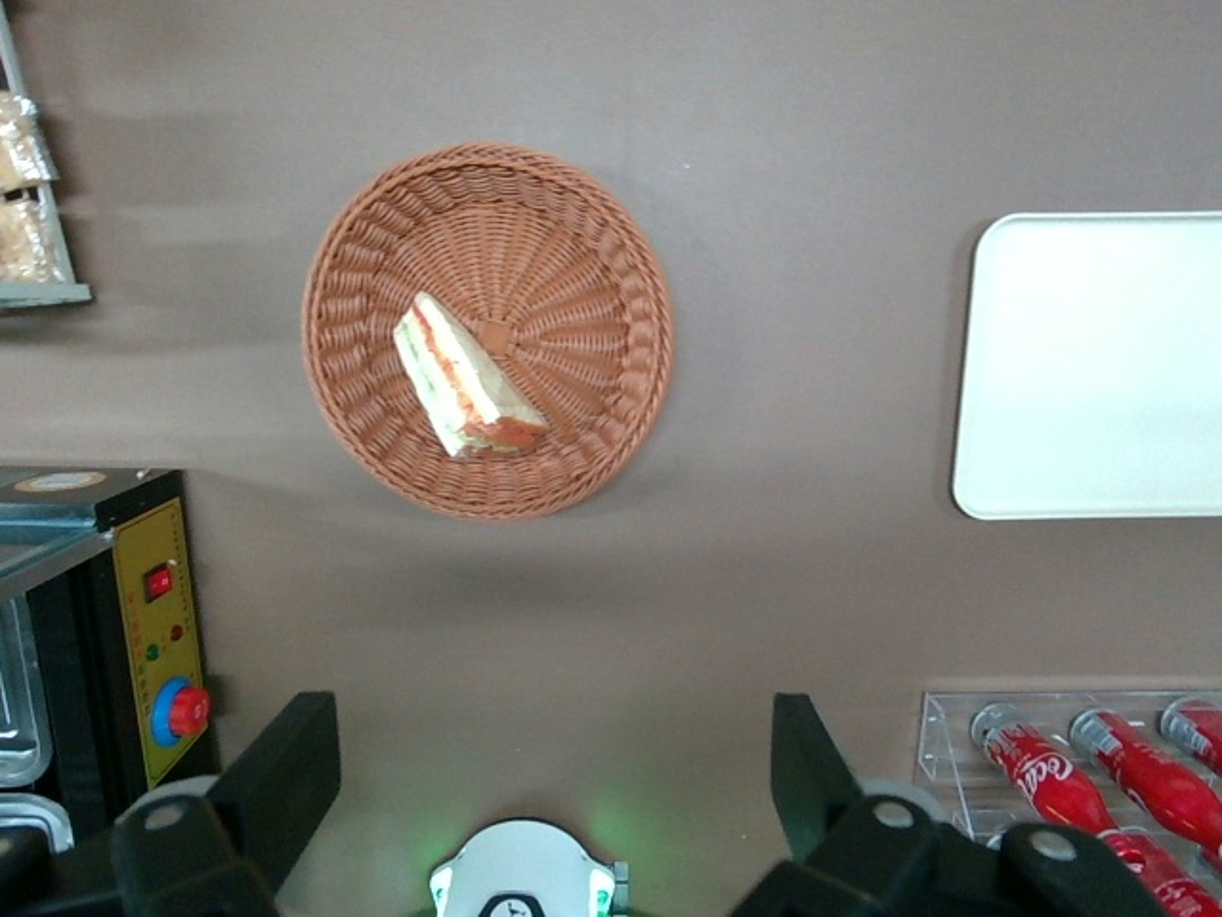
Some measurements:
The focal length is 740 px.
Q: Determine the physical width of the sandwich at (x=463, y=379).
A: Approximately 6.3 centimeters.
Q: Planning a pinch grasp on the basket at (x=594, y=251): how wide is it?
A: Approximately 29.3 centimeters.
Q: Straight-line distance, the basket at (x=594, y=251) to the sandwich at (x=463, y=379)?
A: Approximately 15.5 centimeters.
